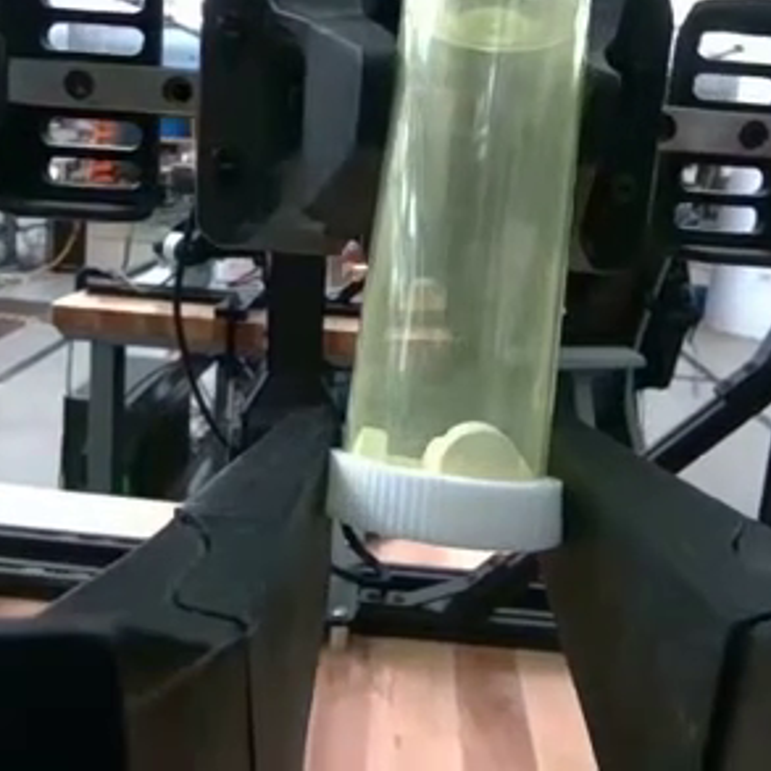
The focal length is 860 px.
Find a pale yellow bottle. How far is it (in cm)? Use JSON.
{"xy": [435, 480], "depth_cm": 8.8}
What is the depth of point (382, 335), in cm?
9.6
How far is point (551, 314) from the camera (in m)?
0.097
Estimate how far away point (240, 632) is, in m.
0.056
